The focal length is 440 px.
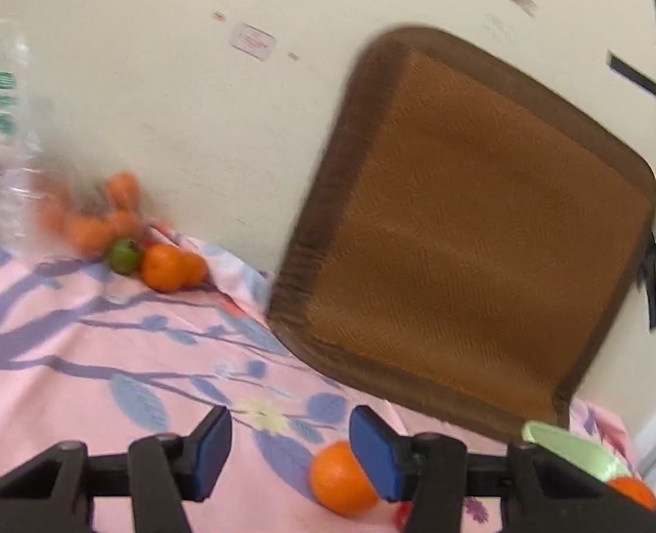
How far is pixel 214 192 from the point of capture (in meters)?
0.40

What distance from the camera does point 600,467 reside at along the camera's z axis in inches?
13.31

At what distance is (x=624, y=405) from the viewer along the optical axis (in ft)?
1.72

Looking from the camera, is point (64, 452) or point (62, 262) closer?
point (64, 452)

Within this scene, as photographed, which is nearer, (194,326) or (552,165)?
(194,326)

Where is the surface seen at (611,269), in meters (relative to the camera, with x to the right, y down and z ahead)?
(0.320, -0.006, 0.420)

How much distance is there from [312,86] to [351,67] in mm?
38

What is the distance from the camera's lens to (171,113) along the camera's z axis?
0.37 meters

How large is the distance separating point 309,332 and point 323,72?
0.23 m

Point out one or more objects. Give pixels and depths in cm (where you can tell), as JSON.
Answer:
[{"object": "light green tray", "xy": [575, 454]}, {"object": "orange", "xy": [341, 477], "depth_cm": 19.7}, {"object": "green fruit", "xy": [125, 255], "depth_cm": 31.6}, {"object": "brown woven mat", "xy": [469, 263], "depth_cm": 41.4}]

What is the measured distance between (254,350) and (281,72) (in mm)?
241

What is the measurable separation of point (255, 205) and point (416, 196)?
14.8 centimetres

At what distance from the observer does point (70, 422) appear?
0.17m

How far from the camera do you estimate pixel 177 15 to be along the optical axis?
335 mm

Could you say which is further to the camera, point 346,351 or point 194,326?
point 346,351

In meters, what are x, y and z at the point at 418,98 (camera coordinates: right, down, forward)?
(0.080, -0.149, 0.363)

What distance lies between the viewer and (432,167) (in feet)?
1.27

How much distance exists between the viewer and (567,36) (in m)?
0.36
